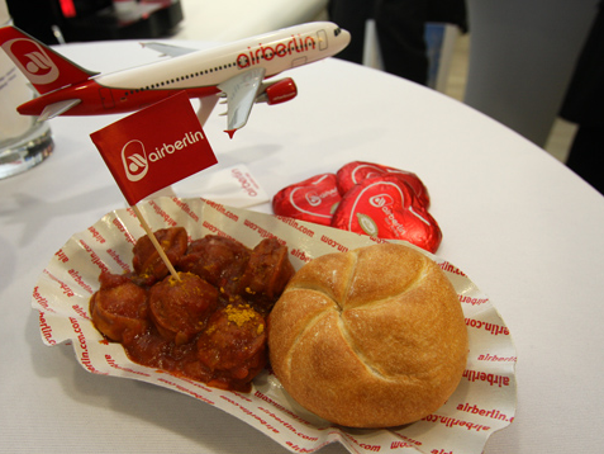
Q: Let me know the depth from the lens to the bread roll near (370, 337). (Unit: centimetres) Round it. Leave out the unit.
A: 22
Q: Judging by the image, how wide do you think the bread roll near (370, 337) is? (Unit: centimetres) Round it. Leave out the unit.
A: 8
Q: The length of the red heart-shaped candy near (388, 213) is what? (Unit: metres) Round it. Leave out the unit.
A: 0.05
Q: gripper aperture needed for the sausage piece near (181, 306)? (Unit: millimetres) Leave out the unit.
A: 29
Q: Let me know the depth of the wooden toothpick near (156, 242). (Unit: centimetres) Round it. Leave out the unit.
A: 26
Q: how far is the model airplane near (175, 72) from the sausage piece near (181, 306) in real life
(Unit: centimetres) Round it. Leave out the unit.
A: 12
